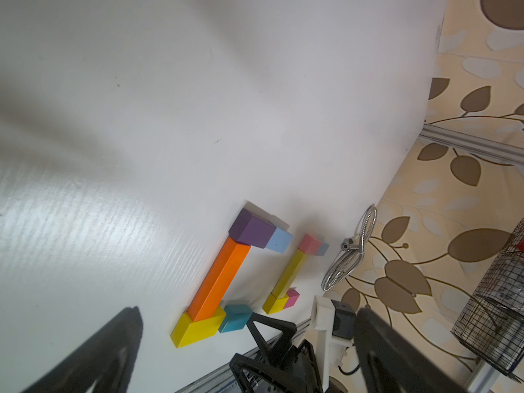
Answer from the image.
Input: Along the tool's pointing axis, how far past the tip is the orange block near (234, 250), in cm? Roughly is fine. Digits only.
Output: 12
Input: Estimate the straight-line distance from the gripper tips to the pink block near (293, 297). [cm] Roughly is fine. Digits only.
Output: 39
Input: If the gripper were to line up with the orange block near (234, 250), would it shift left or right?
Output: left
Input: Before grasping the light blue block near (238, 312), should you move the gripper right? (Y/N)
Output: N
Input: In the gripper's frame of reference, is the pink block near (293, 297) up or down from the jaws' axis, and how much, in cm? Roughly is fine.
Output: down 29
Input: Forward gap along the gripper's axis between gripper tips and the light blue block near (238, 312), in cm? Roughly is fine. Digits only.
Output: 14
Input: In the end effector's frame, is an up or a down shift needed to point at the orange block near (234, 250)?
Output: down
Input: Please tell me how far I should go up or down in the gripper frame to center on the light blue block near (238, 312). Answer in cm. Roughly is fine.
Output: down 18
